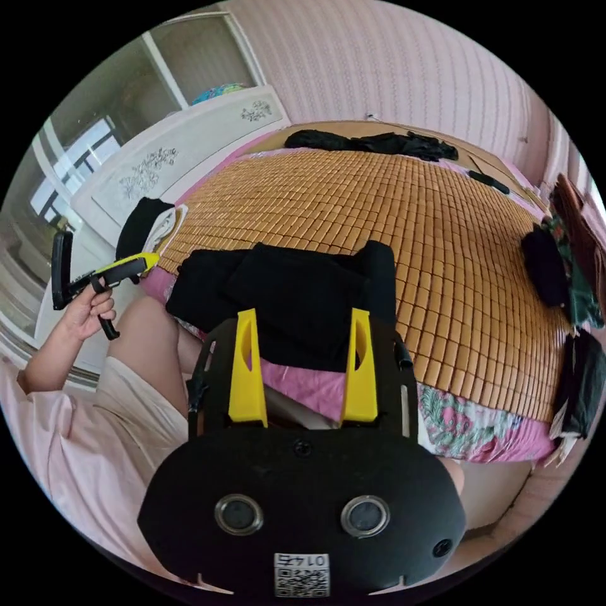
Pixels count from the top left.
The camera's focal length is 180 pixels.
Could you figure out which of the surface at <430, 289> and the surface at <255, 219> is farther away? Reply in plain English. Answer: As for the surface at <430, 289> and the surface at <255, 219>, the farther away is the surface at <255, 219>.
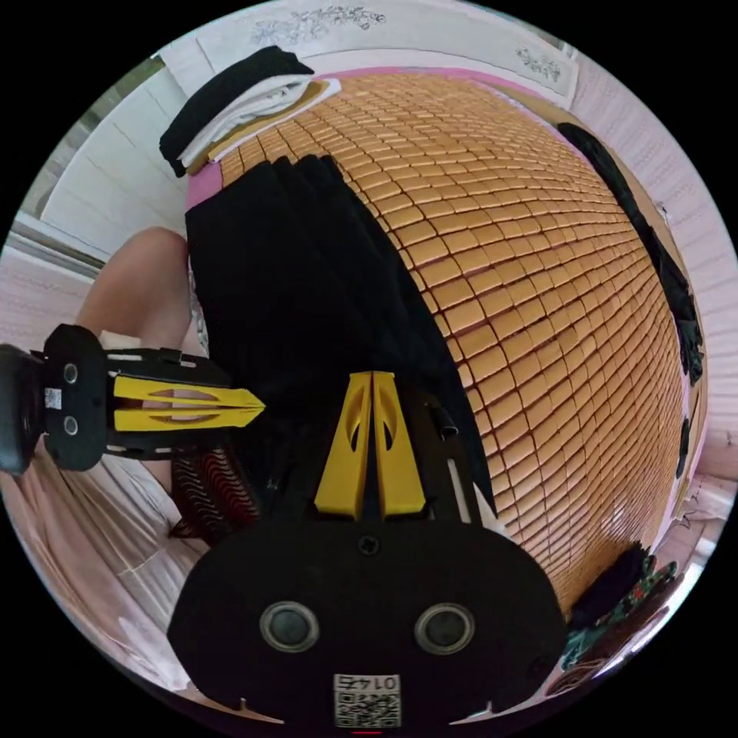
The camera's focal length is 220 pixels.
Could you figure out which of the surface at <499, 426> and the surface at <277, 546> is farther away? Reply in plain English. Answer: As for the surface at <499, 426> and the surface at <277, 546>, the farther away is the surface at <499, 426>.
